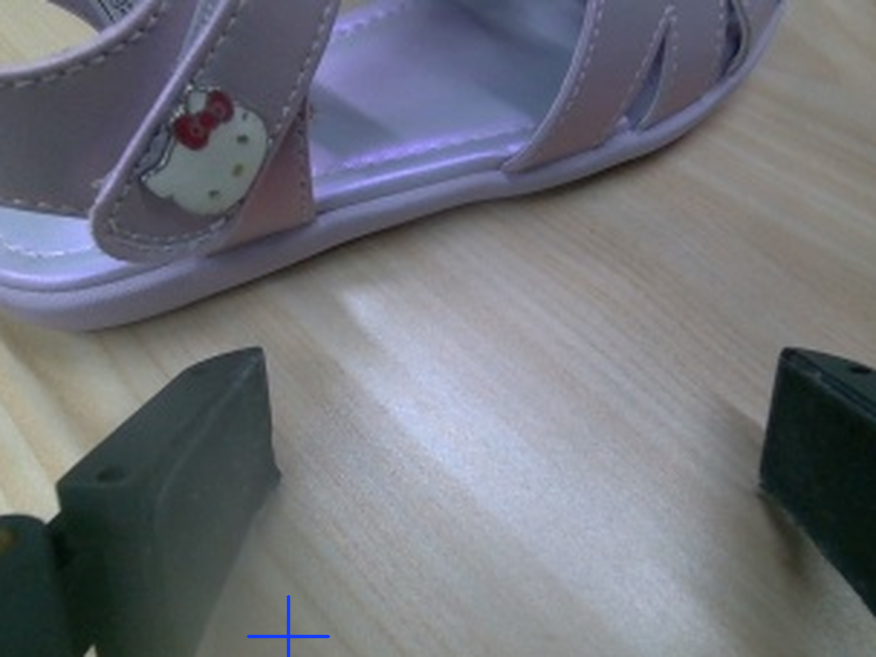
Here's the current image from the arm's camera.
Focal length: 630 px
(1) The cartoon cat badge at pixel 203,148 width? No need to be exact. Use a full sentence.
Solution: The estimated width of the cartoon cat badge at pixel 203,148 is 12 millimetres.
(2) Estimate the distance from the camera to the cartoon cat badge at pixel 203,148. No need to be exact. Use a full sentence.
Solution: From the viewpoint of this photo, the cartoon cat badge at pixel 203,148 is 77 millimetres away.
